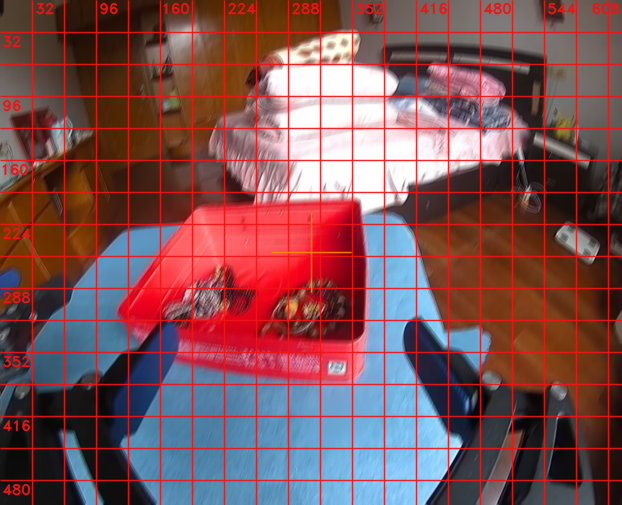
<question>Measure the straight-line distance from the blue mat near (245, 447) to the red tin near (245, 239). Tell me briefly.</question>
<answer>12.0 inches or so.</answer>
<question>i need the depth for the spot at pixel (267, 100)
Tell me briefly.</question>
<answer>Approximately 41.7 inches.</answer>
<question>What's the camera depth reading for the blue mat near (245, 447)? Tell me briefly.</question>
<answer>7.4 inches.</answer>
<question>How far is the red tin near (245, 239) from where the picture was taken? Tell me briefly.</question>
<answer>16.8 inches or so.</answer>
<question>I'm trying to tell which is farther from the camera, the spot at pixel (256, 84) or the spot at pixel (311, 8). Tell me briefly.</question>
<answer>I'd go with the spot at pixel (311, 8).</answer>
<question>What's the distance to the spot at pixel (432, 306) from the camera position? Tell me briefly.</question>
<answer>About 11.8 inches from the camera.</answer>
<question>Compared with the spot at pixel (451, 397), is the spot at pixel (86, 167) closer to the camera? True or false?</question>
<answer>False.</answer>
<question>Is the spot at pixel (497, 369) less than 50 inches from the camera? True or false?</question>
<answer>True.</answer>
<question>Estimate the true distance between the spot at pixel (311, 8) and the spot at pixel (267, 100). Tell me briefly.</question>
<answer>Roughly 114.0 inches in a straight line.</answer>
